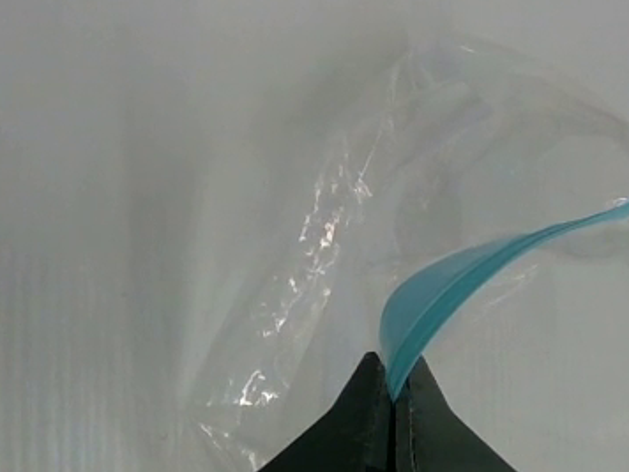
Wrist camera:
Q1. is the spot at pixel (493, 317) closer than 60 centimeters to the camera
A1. yep

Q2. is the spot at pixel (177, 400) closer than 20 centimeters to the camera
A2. nope

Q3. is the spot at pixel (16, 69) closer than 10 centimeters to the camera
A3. nope

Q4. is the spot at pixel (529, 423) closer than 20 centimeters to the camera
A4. nope

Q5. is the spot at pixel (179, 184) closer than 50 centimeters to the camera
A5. yep

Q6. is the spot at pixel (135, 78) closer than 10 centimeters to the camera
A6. nope

